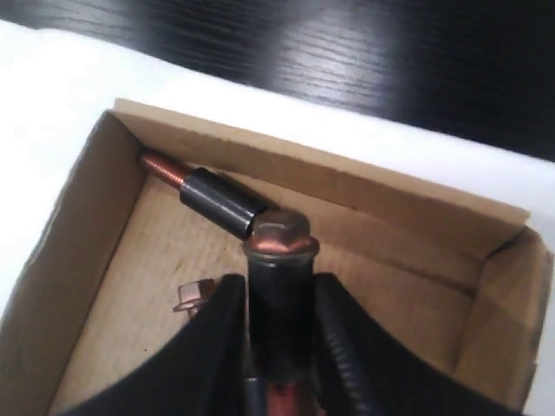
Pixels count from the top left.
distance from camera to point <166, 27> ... 226 millimetres.
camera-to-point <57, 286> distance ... 176 millimetres.
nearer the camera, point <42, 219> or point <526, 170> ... Point <526, 170>.
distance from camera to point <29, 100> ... 226 millimetres.
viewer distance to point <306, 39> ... 210 millimetres.
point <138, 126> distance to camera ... 175 millimetres.
